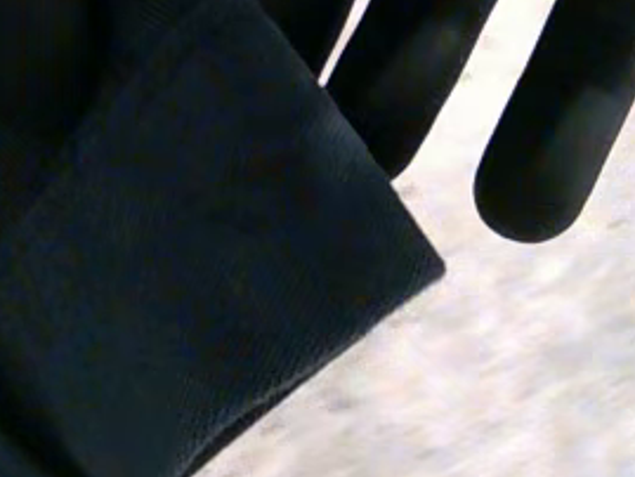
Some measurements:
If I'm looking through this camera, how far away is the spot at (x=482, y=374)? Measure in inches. 24.1
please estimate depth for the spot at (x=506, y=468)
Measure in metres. 0.587
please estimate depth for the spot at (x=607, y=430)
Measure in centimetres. 62.4
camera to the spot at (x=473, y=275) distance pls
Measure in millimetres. 645
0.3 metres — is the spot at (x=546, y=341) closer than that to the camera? Nope.
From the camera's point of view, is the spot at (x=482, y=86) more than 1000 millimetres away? Nope.
